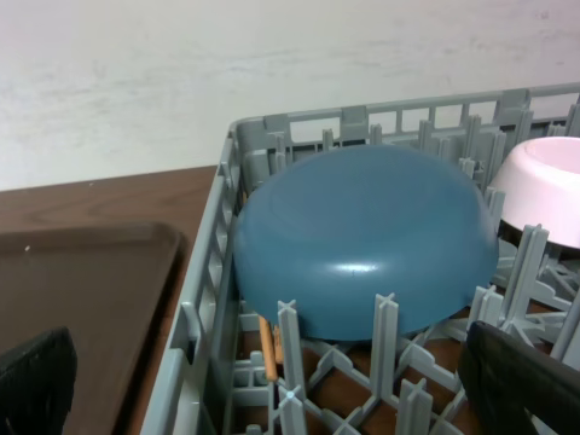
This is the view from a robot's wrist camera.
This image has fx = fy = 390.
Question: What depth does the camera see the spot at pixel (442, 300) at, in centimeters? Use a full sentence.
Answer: Looking through the camera, the spot at pixel (442, 300) is about 23.5 centimeters away.

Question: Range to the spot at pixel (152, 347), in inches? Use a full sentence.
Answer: The spot at pixel (152, 347) is at a depth of 12.3 inches.

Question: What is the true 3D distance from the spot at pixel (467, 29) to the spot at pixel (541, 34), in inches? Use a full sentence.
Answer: The distance from the spot at pixel (467, 29) to the spot at pixel (541, 34) is 4.2 inches.

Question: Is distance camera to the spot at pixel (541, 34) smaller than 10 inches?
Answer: no

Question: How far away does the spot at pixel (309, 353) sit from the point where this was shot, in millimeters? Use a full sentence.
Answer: The spot at pixel (309, 353) lies at roughly 285 millimeters from the camera.

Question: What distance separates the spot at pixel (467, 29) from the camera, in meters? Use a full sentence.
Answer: Relative to the camera, the spot at pixel (467, 29) sits at a depth of 0.552 meters.

